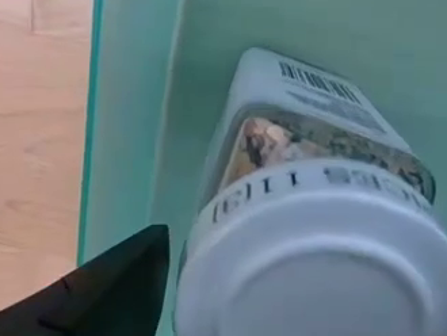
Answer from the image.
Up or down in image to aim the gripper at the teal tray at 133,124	Up
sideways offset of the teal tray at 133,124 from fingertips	Left 0.053m
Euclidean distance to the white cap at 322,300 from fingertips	0.044m
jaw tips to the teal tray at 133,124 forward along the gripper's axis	0.067m
